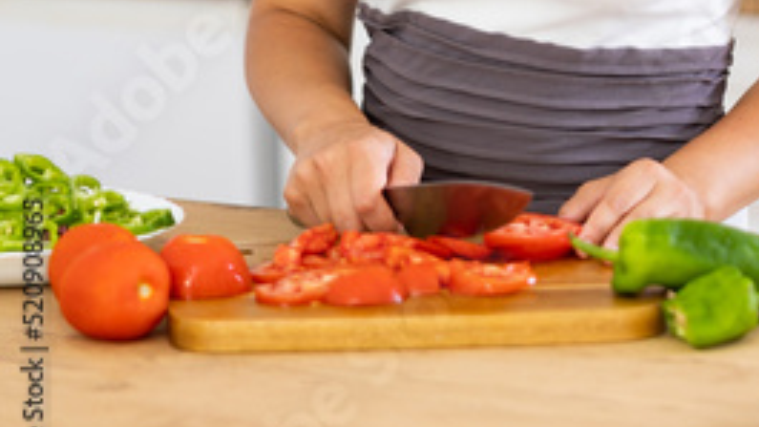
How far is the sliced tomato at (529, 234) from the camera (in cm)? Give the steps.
Edges: (482, 241), (575, 251)
True size ≈ 5.4 cm
Apparent size = √((575 − 482)² + (251 − 241)²) = 94 px
Focal length ≈ 3330 px
Depth = focal length × true size ÷ apparent size = 3330 × 5.4 ÷ 94 = 191.3 cm
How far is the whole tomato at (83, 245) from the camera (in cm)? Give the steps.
Edges: (50, 284), (134, 234)
True size ≈ 5.6 cm
Apparent size = √((134 − 50)² + (284 − 234)²) = 98 px
Depth = focal length × true size ÷ apparent size = 3330 × 5.6 ÷ 98 = 190.3 cm
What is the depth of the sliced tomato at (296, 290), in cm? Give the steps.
Edges: (254, 286), (333, 281)
True size ≈ 4.5 cm
Apparent size = √((333 − 254)² + (286 − 281)²) = 79 px
Depth = focal length × true size ÷ apparent size = 3330 × 4.5 ÷ 79 = 189.7 cm
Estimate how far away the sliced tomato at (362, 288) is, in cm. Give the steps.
Edges: (322, 298), (402, 294)
True size ≈ 4.5 cm
Apparent size = √((402 − 322)² + (298 − 294)²) = 80 px
Depth = focal length × true size ÷ apparent size = 3330 × 4.5 ÷ 80 = 187.3 cm
